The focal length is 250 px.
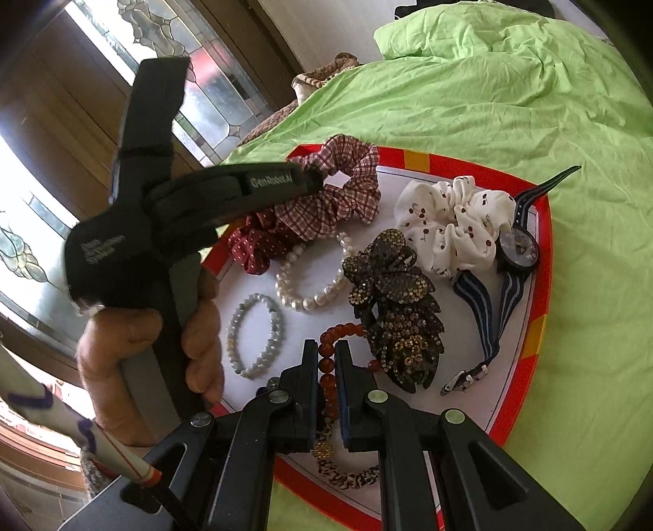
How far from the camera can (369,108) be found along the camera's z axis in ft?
1.059

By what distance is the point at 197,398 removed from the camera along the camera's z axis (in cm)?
10.8

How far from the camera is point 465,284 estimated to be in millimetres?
138

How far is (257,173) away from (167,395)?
0.111 metres

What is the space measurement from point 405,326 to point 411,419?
0.190 feet

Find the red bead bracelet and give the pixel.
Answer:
(340, 333)

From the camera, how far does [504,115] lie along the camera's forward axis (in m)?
0.211

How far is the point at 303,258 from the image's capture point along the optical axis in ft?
0.682

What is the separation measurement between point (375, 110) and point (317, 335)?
34.7 centimetres

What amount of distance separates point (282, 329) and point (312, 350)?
79mm

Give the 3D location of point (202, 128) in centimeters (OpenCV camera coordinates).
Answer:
(-41.7, -53.4, 68.3)

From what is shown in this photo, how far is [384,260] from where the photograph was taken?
0.128 meters

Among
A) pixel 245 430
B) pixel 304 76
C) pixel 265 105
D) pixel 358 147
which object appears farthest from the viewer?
pixel 265 105

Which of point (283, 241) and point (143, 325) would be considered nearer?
point (143, 325)

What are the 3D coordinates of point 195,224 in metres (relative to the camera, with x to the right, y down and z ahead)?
(-0.044, -0.020, 0.077)

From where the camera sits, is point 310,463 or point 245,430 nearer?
point 245,430

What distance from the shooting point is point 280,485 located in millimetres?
123

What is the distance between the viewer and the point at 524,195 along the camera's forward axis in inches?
5.40
